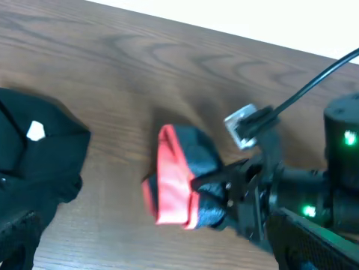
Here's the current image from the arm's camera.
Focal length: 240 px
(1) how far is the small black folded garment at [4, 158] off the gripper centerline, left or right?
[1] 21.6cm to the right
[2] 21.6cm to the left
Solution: [2] 21.6cm to the left
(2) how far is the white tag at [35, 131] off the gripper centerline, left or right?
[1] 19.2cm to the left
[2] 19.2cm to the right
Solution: [1] 19.2cm to the left
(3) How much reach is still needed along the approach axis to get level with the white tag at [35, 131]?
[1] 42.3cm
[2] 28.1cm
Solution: [2] 28.1cm
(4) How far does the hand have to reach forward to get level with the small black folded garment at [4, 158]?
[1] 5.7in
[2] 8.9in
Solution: [2] 8.9in
